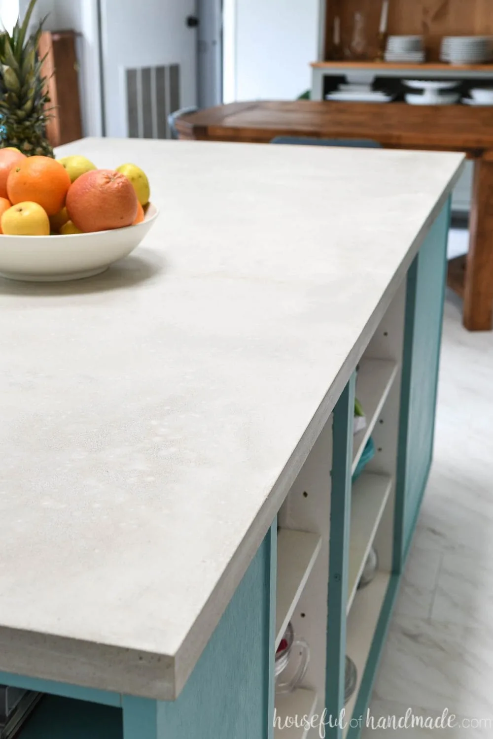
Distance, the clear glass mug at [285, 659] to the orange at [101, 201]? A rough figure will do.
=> 74 centimeters
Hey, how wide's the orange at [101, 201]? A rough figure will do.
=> 9 centimeters
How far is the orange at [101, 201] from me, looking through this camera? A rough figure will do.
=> 204 centimeters
